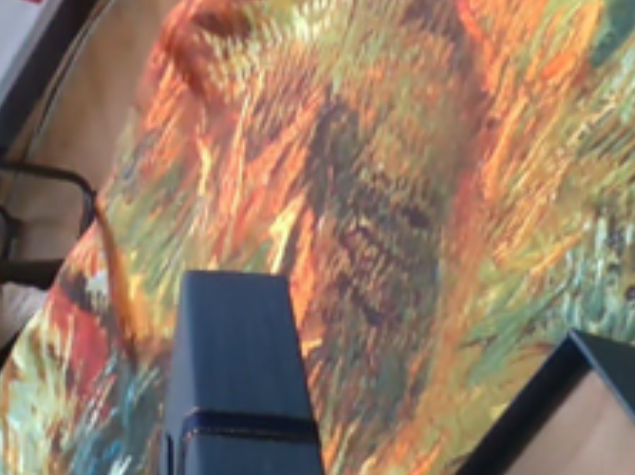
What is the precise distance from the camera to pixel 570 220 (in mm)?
488

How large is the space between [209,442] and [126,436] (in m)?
0.546

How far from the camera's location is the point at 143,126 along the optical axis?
0.786 m

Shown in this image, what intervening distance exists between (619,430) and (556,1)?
0.219 metres

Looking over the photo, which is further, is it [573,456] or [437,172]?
[437,172]

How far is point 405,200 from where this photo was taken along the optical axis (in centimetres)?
57.3

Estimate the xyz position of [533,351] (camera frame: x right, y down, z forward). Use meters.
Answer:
(0.082, 0.043, 0.486)

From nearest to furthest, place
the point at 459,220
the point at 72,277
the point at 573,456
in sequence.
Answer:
the point at 573,456 → the point at 459,220 → the point at 72,277

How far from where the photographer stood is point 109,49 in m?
3.246

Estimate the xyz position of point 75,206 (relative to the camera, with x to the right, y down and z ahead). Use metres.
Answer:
(-0.598, -0.077, 3.168)

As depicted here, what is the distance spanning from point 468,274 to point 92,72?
287.5 cm

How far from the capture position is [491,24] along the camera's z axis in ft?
1.819

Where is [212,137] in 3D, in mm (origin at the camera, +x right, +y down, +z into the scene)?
(-60, -57, 736)

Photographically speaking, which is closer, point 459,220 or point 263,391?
point 263,391

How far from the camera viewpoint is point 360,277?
0.587 meters

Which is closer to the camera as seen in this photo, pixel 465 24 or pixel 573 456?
pixel 573 456

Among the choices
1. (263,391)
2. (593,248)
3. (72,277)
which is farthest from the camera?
(72,277)

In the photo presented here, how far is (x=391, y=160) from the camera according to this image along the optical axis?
0.590m

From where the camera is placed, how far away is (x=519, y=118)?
0.524 m

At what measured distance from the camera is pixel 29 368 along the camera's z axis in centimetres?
86.3

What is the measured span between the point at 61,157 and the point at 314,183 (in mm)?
2788

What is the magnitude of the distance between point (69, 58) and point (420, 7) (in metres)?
2.898

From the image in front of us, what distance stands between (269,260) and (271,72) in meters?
0.109
